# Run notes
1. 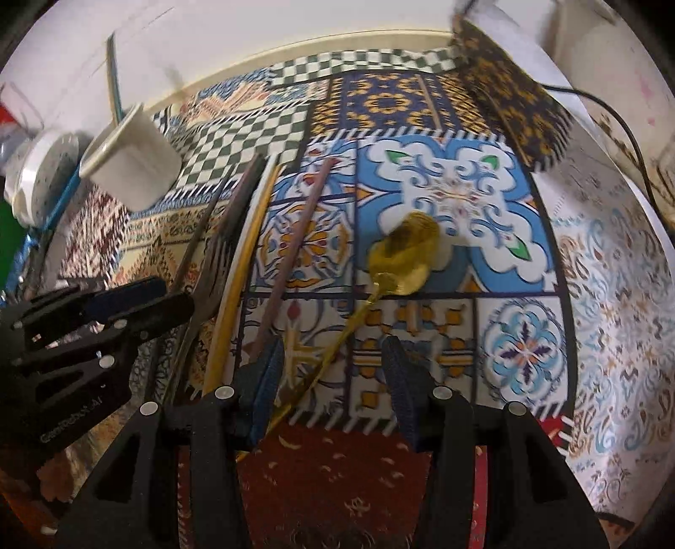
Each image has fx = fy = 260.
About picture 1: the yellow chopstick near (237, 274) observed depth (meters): 0.157
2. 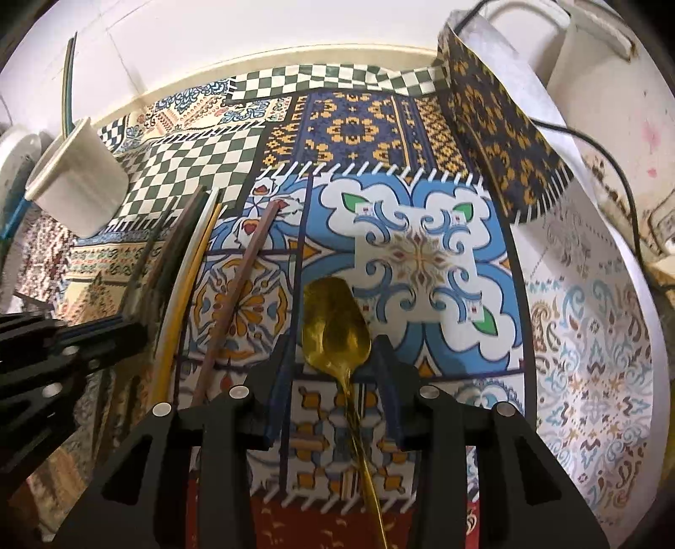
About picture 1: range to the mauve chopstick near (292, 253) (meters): 0.156
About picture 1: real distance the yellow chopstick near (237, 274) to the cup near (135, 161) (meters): 0.154
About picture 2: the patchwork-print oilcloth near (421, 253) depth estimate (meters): 0.139
